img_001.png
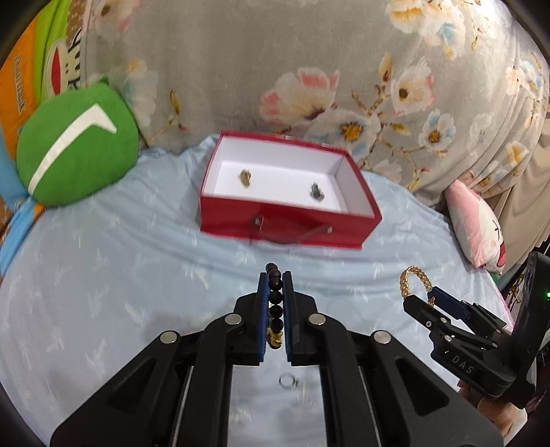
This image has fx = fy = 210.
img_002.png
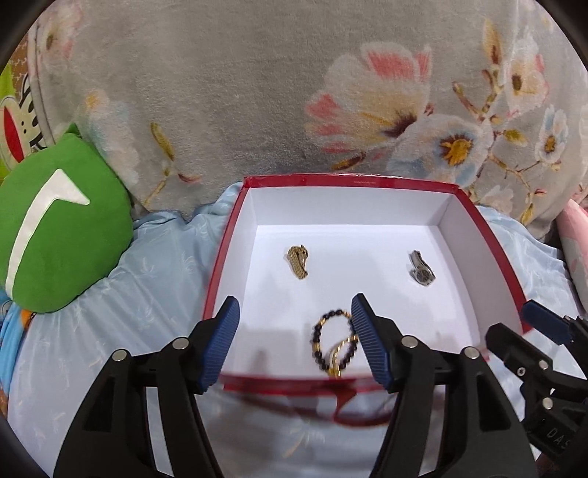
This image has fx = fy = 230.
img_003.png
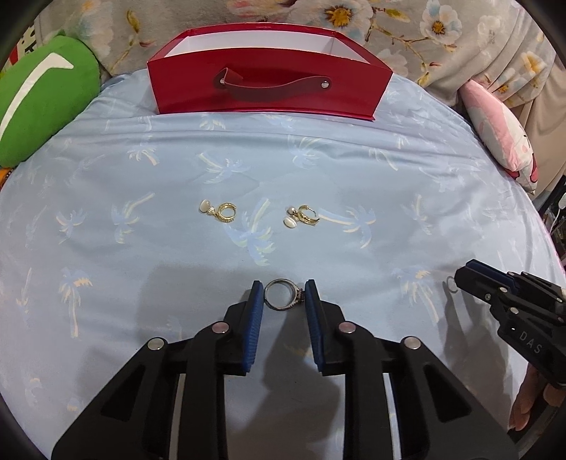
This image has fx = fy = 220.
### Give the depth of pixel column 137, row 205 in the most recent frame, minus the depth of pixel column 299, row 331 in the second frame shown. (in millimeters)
-81 millimetres

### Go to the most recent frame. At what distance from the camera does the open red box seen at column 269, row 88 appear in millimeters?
205 millimetres

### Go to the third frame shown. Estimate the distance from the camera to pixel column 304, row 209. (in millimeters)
169 millimetres

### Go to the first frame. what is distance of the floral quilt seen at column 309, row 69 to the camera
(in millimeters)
383 millimetres

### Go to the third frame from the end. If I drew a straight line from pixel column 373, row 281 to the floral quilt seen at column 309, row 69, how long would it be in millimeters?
473 millimetres

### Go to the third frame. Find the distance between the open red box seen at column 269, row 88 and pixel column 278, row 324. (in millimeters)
229 millimetres

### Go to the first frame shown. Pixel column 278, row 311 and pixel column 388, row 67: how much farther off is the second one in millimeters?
247 millimetres

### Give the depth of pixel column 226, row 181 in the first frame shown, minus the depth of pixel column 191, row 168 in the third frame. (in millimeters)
288 millimetres

